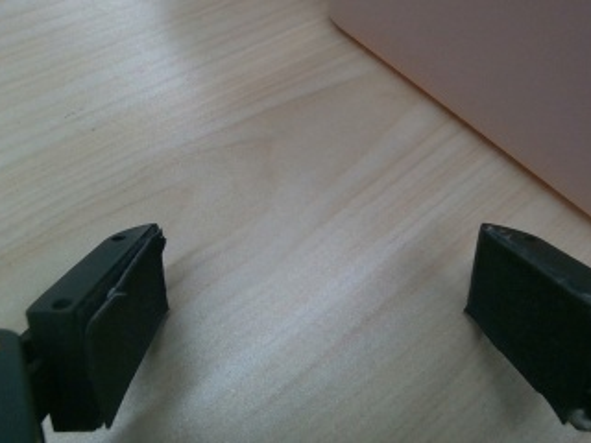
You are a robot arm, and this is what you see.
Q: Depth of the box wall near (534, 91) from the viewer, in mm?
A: 110
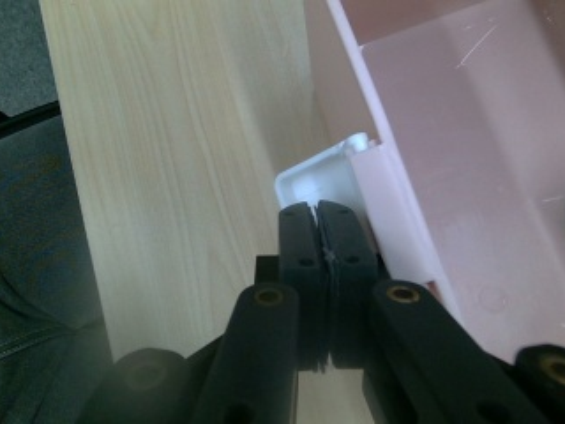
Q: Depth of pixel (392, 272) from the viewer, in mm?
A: 81
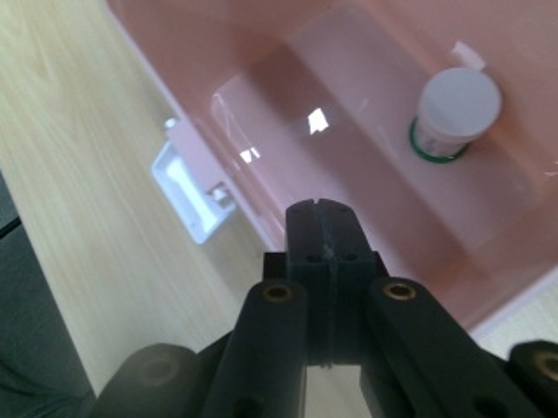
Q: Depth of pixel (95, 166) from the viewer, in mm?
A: 305
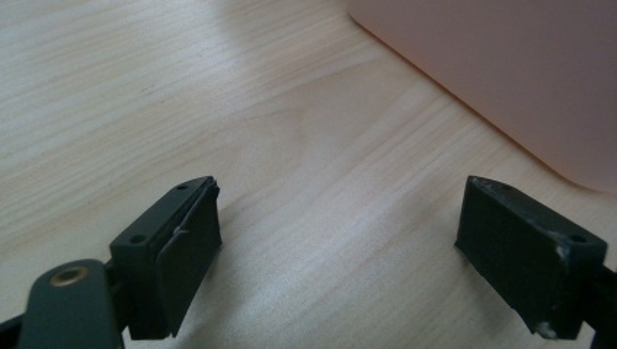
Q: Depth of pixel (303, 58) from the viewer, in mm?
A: 146
